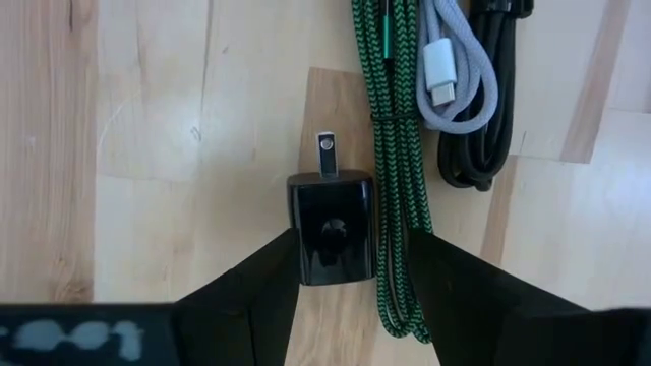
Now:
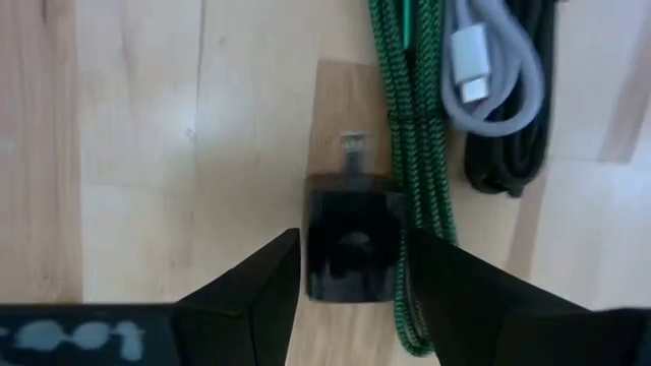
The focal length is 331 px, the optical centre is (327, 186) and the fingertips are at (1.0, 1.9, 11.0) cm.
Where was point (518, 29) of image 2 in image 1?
[479, 43]
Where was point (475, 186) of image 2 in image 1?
[448, 180]
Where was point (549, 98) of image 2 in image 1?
[509, 101]
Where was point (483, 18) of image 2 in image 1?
[451, 33]
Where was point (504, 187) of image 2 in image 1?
[472, 181]
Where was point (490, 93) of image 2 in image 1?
[457, 96]
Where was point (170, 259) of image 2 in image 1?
[174, 247]
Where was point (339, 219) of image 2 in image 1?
[319, 208]
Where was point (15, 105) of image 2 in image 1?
[41, 102]
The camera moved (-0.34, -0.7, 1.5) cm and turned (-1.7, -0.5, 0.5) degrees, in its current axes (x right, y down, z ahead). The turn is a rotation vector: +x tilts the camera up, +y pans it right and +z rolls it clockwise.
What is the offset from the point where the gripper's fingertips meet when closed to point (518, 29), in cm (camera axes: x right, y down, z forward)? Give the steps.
In image 1: (479, 43)
Lens distortion: small
With the camera's turn undone = (479, 43) rotated by (1.7, 0.5, -0.5) degrees = (483, 29)
Disparity in x = 483 − 518 = -35 px
Pixels from centre = 483 − 327 = 156 px
Depth = (focal length × move right − pixels from centre × move ahead) ÷ disparity = (331 × (-0.34) − 156 × 1.5) ÷ (-35) = (-112.54 − 234) ÷ (-35) = -346.54 ÷ (-35) = 9.9 cm
Right of the camera = (x − centre x) × depth ÷ focal length = (518 − 327) × 9.9 ÷ 331 = 5.7 cm
Down from the camera = (y − centre y) × depth ÷ focal length = (29 − 186) × 9.9 ÷ 331 = -4.7 cm
Offset = (right, down, depth) − fingertips = (5.7, -4.7, 9.9) − (1.0, 1.9, 11.0) = (4.7, -6.6, -1.1) cm
Between the fingers? no
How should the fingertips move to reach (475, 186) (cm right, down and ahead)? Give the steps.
In image 1: (448, 180)
Lens distortion: small
With the camera's turn undone = (448, 180) rotated by (1.7, 0.5, -0.5) degrees = (451, 169)
Disparity in x = 451 − 475 = -24 px
Pixels from centre = 451 − 327 = 124 px
Depth = (focal length × move right − pixels from centre × move ahead) ÷ disparity = (331 × (-0.34) − 124 × 1.5) ÷ (-24) = (-112.54 − 186) ÷ (-24) = -298.54 ÷ (-24) = 12.4 cm
Right of the camera = (x − centre x) × depth ÷ focal length = (475 − 327) × 12.4 ÷ 331 = 5.5 cm
Down from the camera = (y − centre y) × depth ÷ focal length = (186 − 186) × 12.4 ÷ 331 = 0.0 cm
Offset = (right, down, depth) − fingertips = (5.5, 0.0, 12.4) − (1.0, 1.9, 11.0) = (4.5, -1.9, 1.4) cm
Between the fingers? no
